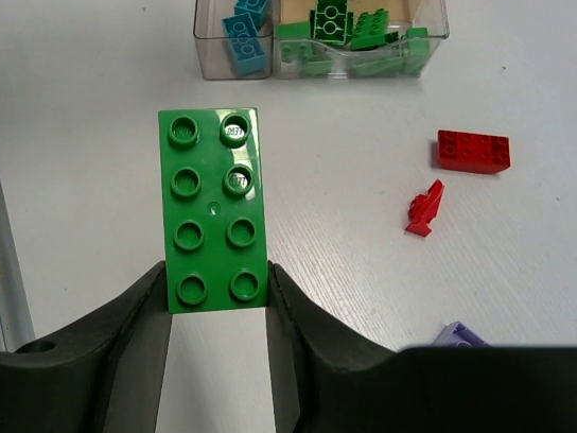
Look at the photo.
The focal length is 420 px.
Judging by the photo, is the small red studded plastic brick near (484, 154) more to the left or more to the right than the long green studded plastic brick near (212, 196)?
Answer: Right
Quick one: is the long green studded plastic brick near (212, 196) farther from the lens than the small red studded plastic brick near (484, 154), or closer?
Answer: Closer
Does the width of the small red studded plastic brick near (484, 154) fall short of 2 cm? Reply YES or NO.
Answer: NO
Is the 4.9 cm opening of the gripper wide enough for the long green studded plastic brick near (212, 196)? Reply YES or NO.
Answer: YES
